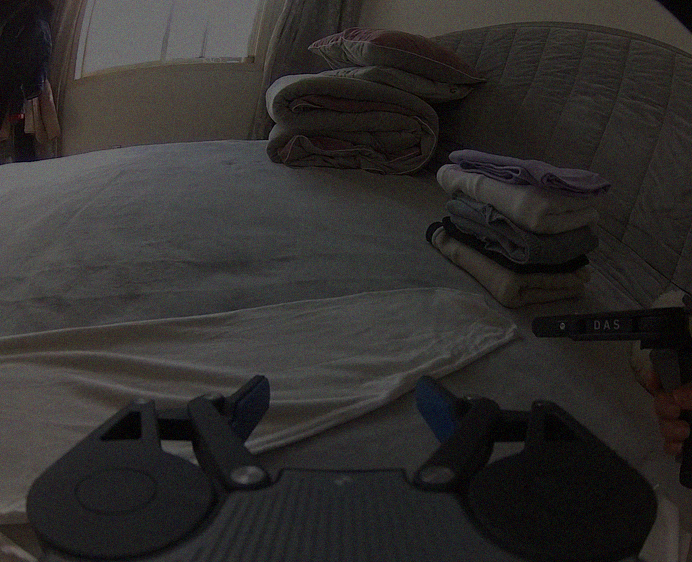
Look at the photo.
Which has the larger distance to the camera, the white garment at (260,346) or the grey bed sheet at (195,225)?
the grey bed sheet

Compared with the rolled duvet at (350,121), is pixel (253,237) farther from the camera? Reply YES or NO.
NO

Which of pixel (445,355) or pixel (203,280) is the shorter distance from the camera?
pixel (445,355)

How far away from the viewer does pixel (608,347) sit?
around 30.8 cm

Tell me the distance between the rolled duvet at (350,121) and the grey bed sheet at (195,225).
around 60.4 cm

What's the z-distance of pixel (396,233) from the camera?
around 48.3 cm

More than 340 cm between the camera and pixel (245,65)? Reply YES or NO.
NO

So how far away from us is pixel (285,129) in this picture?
around 80.6 cm

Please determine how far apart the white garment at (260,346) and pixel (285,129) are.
around 77.7 cm

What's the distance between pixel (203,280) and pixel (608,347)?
around 48.8 cm

